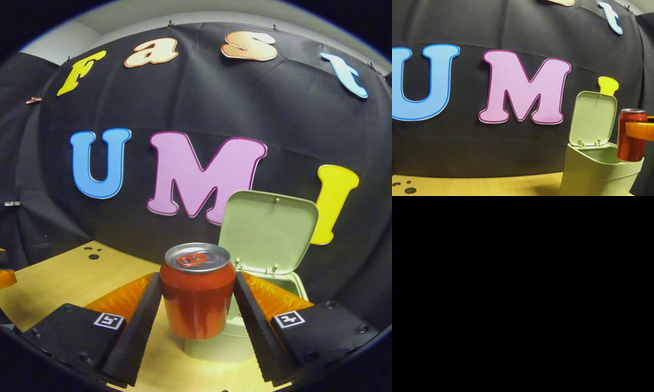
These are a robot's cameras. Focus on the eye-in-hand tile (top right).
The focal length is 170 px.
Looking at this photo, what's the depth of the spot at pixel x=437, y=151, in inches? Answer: About 22 inches from the camera.
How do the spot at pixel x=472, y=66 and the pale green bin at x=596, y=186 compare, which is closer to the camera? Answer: That would be the pale green bin at x=596, y=186.
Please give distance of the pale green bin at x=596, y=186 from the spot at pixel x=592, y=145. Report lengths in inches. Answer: Close to 9 inches.
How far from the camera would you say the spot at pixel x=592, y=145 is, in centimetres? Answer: The spot at pixel x=592, y=145 sits about 54 centimetres away.
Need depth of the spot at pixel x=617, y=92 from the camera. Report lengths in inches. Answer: Close to 33 inches.
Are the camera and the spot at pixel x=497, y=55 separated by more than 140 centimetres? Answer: No
